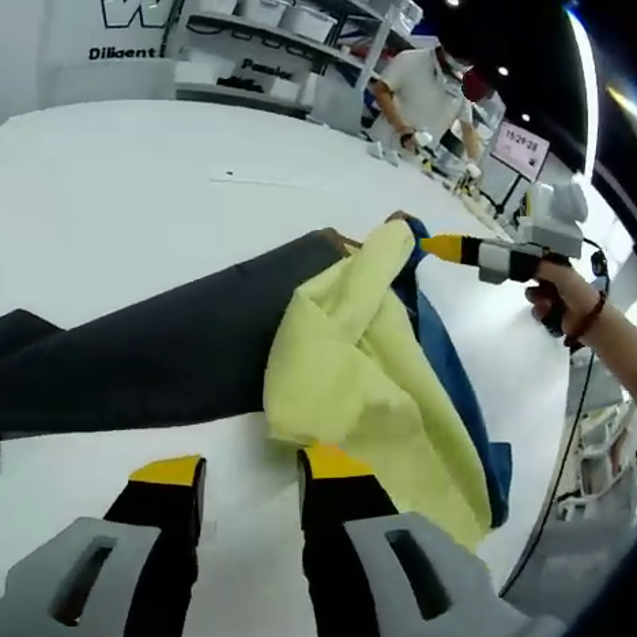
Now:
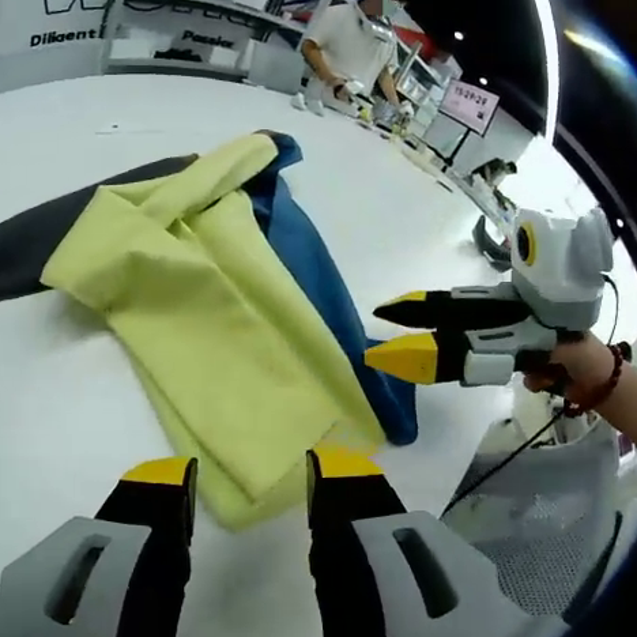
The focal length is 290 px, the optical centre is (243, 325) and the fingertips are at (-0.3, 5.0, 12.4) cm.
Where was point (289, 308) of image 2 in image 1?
[449, 429]
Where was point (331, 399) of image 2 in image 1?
[464, 501]
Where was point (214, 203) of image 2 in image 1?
[379, 309]
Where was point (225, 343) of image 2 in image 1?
[411, 472]
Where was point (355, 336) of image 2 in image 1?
[486, 446]
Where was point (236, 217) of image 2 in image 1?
[401, 327]
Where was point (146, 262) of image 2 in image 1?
[373, 408]
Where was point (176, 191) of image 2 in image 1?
[360, 304]
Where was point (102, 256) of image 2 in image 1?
[336, 406]
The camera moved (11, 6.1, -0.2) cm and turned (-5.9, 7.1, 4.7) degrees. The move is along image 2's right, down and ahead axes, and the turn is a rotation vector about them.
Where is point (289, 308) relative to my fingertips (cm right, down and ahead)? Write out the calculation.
Same point in image 1: (449, 429)
Lens distortion: too large to triangulate
Estimated depth ≈ 18.9 cm
Right of the camera = (x - centre x) × depth / focal length = (289 - 243) × 18.9 / 290 = 3.0 cm
Down from the camera = (y - centre y) × depth / focal length = (308 - 325) × 18.9 / 290 = -1.1 cm
Offset = (right, down, depth) - fingertips = (3.0, -1.1, 18.9) - (-0.3, 5.0, 12.4) = (3.3, -6.1, 6.5) cm
Between the fingers? no
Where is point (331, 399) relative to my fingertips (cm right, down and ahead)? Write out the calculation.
Same point in image 1: (464, 501)
Lens distortion: too large to triangulate
Estimated depth ≈ 17.7 cm
Right of the camera ≈ 5.7 cm
Down from the camera ≈ 4.8 cm
Offset = (right, down, depth) - fingertips = (5.7, 4.8, 17.7) - (-0.3, 5.0, 12.4) = (6.0, -0.2, 5.3) cm
Between the fingers? no
